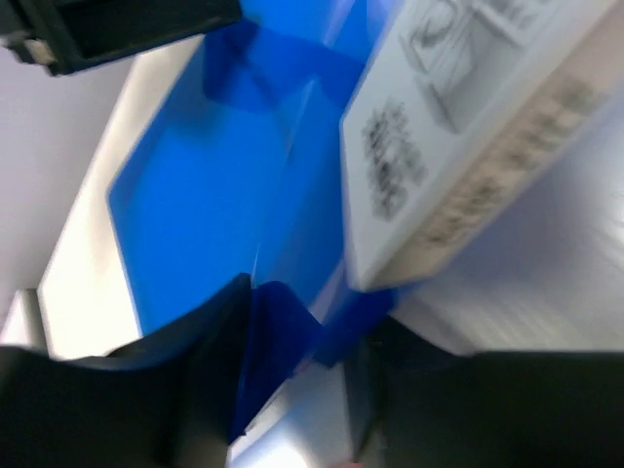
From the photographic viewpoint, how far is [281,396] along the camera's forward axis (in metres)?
0.17

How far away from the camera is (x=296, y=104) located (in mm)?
169

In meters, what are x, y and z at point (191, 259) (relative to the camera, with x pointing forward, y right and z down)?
(0.218, -0.069, 0.011)

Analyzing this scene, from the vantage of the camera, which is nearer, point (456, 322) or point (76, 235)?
point (456, 322)

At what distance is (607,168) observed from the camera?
0.10m

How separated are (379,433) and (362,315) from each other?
0.127 feet

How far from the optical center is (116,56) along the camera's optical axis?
166 millimetres

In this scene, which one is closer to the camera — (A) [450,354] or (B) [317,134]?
(A) [450,354]

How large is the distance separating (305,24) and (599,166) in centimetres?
12.8

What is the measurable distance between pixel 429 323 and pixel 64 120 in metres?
0.40

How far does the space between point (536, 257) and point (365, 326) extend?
5.8cm

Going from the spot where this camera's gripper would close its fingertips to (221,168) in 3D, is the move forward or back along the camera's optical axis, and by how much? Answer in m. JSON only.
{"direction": "forward", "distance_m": 0.055}

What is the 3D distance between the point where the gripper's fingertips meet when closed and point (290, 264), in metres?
0.01

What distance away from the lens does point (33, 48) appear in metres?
0.16

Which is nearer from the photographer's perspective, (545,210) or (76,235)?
(545,210)

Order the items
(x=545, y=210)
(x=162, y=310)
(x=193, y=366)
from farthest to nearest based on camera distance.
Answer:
(x=162, y=310), (x=545, y=210), (x=193, y=366)

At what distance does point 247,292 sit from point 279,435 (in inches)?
3.27

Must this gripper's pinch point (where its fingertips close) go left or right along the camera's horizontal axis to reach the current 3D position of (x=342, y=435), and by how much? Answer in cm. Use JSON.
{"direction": "right", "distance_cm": 1.8}

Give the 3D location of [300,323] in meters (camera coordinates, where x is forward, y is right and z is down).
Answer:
(0.140, -0.004, 0.030)

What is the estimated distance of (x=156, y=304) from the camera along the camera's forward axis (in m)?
0.24

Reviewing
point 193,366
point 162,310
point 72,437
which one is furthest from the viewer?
point 162,310

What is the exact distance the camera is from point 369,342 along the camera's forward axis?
0.271 feet

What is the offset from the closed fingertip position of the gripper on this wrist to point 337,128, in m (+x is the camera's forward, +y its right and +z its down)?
(0.001, 0.016, -0.061)

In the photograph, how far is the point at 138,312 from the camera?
25.4 centimetres

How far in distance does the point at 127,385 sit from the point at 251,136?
0.16 m

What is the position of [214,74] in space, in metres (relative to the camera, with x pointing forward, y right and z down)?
(0.216, -0.055, -0.094)

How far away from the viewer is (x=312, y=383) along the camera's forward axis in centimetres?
16.1
